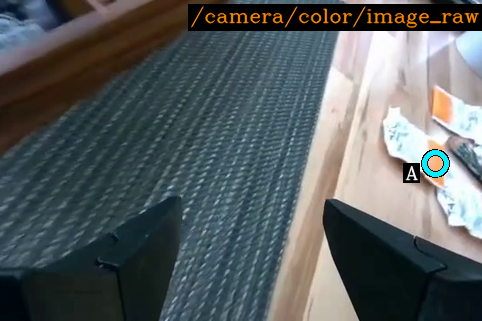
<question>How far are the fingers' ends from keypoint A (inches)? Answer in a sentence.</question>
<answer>The separation between the fingertips and keypoint A measures 10.4 inches.</answer>
